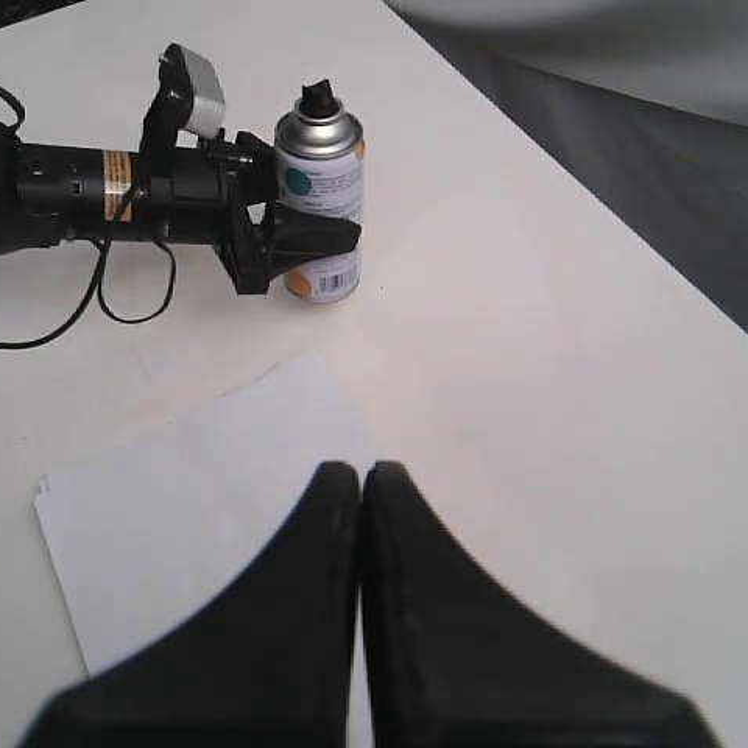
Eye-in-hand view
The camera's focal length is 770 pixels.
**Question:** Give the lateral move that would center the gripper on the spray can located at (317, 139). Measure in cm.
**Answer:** left 1.7 cm

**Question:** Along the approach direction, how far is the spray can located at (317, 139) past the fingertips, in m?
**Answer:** approximately 0.389 m

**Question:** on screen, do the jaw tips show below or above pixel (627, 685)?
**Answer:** above

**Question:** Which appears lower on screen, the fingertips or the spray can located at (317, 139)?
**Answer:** the fingertips

